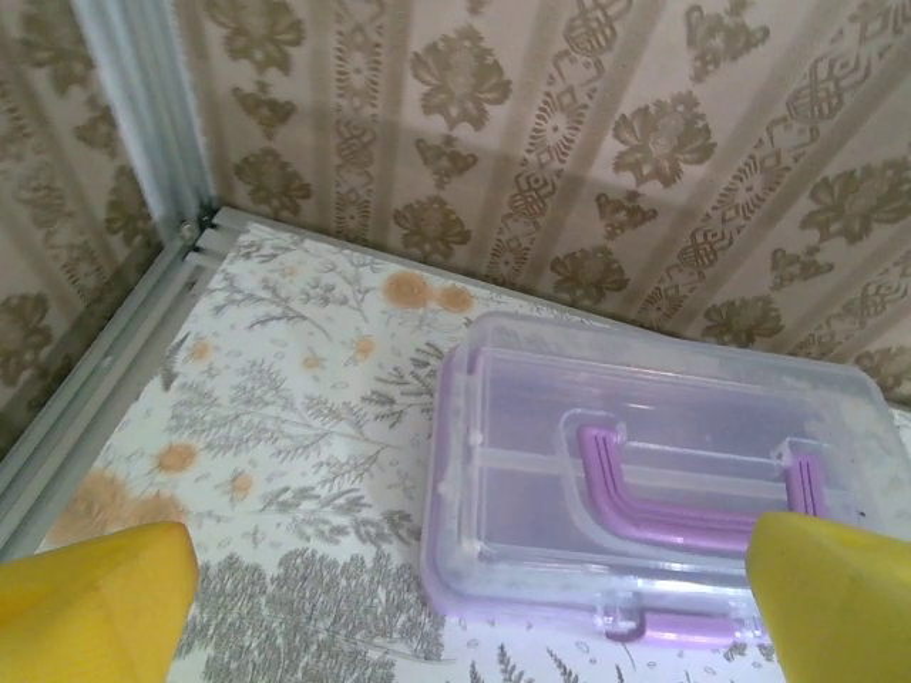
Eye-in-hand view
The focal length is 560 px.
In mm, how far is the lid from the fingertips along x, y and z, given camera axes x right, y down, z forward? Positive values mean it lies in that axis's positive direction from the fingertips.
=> (71, 25, 179)
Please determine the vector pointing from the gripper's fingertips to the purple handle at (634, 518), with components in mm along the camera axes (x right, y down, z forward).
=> (79, 47, 162)
